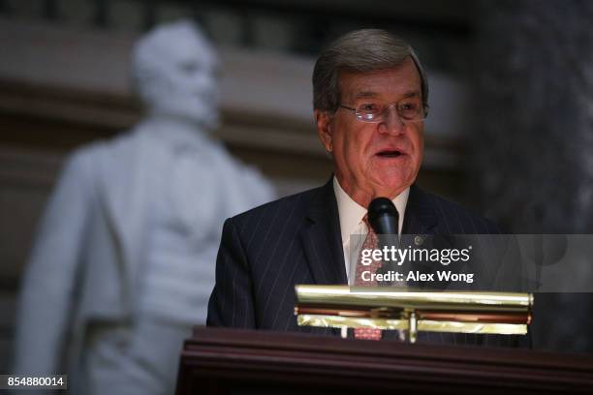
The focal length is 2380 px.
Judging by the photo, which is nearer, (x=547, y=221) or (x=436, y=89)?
(x=547, y=221)

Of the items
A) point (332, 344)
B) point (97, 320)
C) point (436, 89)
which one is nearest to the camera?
point (332, 344)

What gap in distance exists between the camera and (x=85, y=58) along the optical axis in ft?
38.4

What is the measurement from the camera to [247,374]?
356 centimetres

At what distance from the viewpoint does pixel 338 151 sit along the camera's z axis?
458 centimetres

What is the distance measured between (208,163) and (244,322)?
588 centimetres

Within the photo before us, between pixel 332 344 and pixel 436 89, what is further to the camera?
pixel 436 89

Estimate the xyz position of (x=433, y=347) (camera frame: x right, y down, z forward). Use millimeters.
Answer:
(206, 224, 3564)

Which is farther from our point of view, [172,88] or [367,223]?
[172,88]

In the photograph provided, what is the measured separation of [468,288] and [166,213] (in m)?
5.48

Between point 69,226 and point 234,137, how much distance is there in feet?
8.21

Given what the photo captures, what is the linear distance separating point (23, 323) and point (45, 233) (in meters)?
0.43

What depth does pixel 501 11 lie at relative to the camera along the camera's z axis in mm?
11609

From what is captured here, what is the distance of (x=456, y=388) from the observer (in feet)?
11.6

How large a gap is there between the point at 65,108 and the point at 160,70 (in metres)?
1.44

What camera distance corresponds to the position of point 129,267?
9344 mm

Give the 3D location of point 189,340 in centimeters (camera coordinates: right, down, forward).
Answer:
(-16, 21, 358)

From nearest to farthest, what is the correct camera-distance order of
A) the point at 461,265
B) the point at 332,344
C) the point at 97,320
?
1. the point at 332,344
2. the point at 461,265
3. the point at 97,320

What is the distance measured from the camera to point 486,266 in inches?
173

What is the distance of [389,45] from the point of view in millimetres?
4437

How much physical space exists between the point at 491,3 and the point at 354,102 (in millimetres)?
7397

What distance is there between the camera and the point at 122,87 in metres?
11.6

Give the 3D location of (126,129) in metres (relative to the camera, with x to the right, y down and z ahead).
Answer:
(-0.84, -0.34, 11.70)
